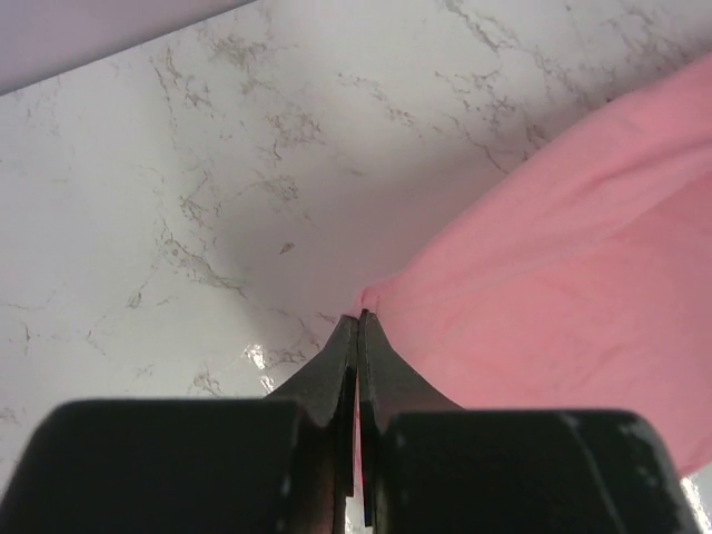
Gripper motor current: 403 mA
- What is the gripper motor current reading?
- 403 mA
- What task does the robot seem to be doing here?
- Handling or folding a cloth
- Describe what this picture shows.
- A dark two-fingered gripper is at the corner of a pink cloth lying on a white, grey-veined marble-look surface.
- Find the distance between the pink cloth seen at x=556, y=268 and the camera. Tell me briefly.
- 34.5 centimeters or so.
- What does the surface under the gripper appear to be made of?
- It looks like white marble with grey veins, or a material printed to look like it.
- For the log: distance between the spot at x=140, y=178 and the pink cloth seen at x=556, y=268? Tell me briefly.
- roughly 31.8 centimeters
